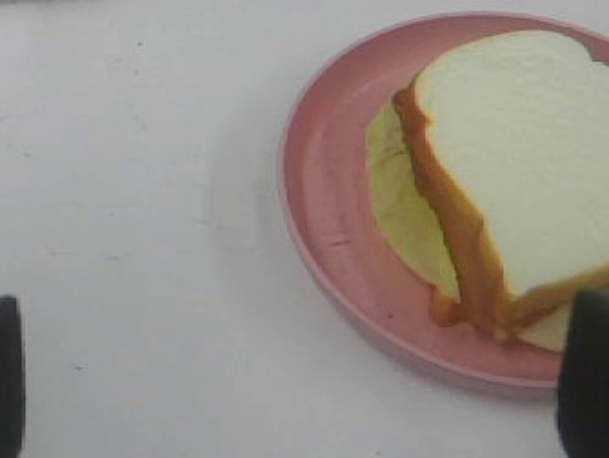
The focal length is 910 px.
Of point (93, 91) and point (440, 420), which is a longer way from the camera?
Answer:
point (93, 91)
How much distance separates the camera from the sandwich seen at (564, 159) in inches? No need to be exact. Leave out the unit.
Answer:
15
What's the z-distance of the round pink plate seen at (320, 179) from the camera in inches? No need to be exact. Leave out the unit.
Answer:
17
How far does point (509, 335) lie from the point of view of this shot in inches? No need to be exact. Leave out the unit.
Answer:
15
